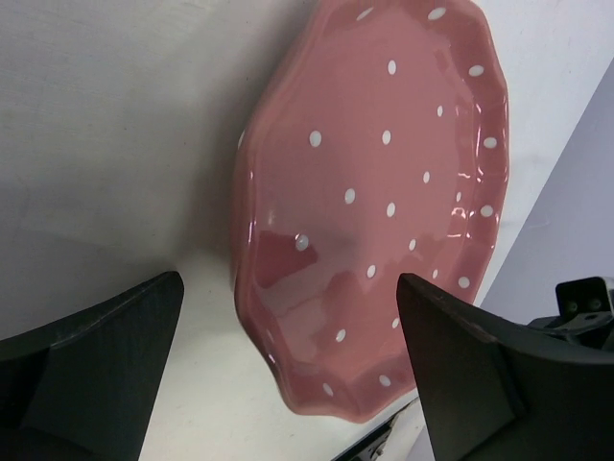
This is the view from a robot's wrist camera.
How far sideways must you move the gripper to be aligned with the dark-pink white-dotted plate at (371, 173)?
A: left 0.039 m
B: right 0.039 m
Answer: B
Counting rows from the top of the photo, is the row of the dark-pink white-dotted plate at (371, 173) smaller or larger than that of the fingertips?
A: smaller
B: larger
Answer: A
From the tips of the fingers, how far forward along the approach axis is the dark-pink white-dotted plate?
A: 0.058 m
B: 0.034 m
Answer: A
